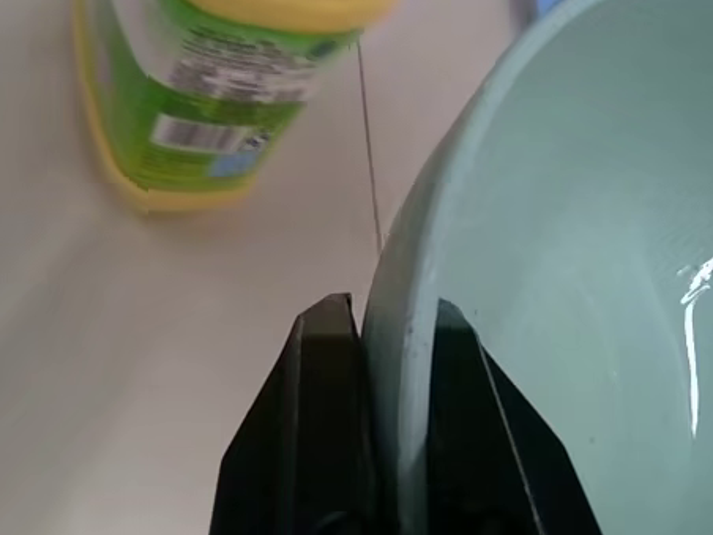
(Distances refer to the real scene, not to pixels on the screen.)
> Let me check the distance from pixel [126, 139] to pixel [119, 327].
~75 millimetres.
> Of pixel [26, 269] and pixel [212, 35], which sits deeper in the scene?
Pixel [26, 269].
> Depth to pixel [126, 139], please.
~214 millimetres.
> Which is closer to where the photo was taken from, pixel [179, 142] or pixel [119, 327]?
Pixel [179, 142].
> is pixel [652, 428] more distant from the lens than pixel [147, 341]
Nope.
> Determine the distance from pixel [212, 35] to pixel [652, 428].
~141 millimetres.
